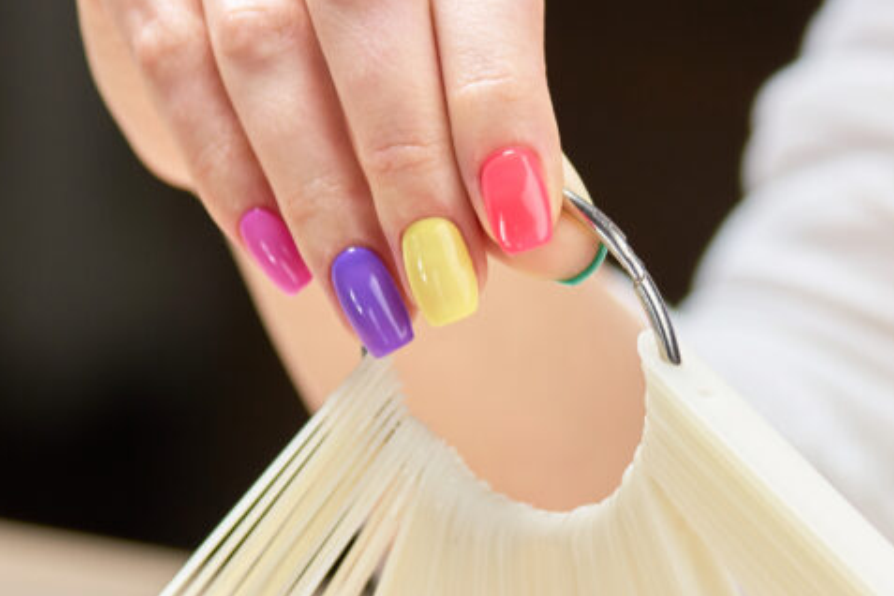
Measured from the camera, the metal ring @ [634, 274] is 44 centimeters away.
The distance from the camera to the spot at pixel [357, 21] is 44 centimeters.
The range from the camera to the spot at pixel [456, 180] is 43 centimeters.
The spot at pixel [321, 137] is at a depth of 44 centimeters.
